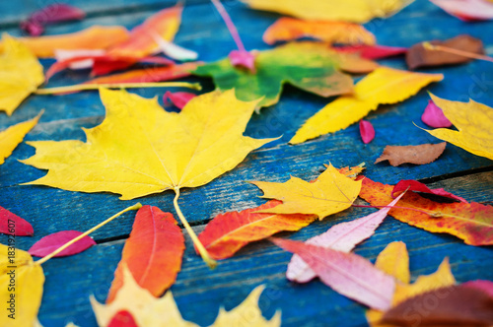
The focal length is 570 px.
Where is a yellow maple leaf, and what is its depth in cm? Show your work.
Location: (151, 148)
Endpoints: (23, 162), (271, 140)
Span in the image = sqrt((271 - 23)^2 + (162 - 140)^2) = 249 px
True span: about 13.8 cm
Depth = focal length * true span / span in the image = 570 * 13.8 / 249 = 31.6 cm
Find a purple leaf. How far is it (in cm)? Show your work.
Location: (338, 240)
Endpoints: (286, 276), (402, 194)
Span in the image = sqrt((402 - 286)^2 + (276 - 194)^2) = 142 px
True span: about 6.8 cm
Depth = focal length * true span / span in the image = 570 * 6.8 / 142 = 27.3 cm
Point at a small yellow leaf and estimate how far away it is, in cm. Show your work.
Location: (364, 100)
Endpoints: (289, 142), (441, 75)
Span in the image = sqrt((441 - 289)^2 + (142 - 75)^2) = 166 px
True span: about 10.5 cm
Depth = focal length * true span / span in the image = 570 * 10.5 / 166 = 36.1 cm
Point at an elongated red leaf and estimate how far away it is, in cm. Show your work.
Location: (346, 273)
Endpoints: (271, 238), (391, 297)
Span in the image = sqrt((391 - 271)^2 + (297 - 238)^2) = 134 px
True span: about 5.9 cm
Depth = focal length * true span / span in the image = 570 * 5.9 / 134 = 25.1 cm
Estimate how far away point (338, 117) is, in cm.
34.8
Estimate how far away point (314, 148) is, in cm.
33.5
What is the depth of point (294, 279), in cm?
25.9
